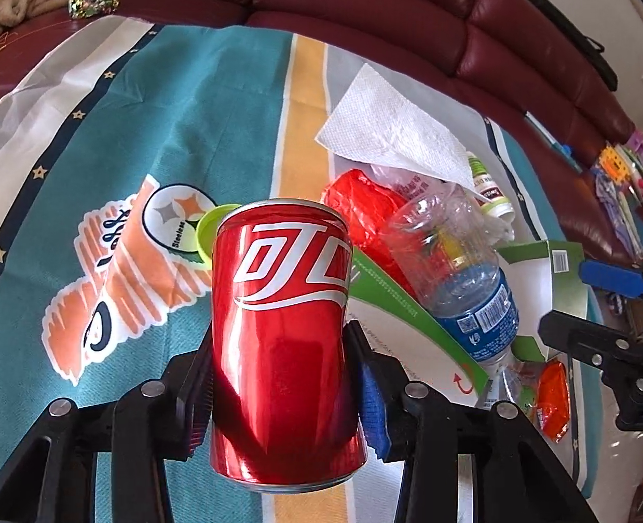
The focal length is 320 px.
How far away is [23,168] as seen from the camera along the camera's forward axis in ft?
0.660

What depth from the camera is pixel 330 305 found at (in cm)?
9.9

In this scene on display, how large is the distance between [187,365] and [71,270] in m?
0.208

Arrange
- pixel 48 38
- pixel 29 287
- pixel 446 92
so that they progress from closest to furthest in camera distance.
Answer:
pixel 29 287 < pixel 48 38 < pixel 446 92

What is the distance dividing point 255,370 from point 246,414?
14 millimetres

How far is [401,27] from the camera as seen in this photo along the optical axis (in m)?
0.794

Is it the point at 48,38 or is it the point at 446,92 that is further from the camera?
the point at 446,92

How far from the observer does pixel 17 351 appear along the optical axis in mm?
153

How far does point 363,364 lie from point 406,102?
0.917 feet

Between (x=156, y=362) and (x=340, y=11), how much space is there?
1009 millimetres

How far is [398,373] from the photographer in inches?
3.41

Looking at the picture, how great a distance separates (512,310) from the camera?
0.662 ft

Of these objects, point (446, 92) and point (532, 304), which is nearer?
point (532, 304)

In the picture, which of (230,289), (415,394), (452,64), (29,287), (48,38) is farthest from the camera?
(452,64)

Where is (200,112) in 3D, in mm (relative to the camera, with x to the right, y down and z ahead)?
(-120, -152, 282)

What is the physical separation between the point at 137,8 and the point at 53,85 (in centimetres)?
41.3

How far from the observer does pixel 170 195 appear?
22.1cm

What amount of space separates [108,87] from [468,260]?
438mm

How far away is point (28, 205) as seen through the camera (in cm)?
19.6

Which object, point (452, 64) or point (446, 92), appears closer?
point (446, 92)

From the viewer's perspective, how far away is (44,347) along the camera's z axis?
17.0cm

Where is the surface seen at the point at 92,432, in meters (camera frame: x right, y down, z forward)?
(-0.056, 0.044, 0.056)

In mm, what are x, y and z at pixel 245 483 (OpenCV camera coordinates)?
(-20, 66, 76)
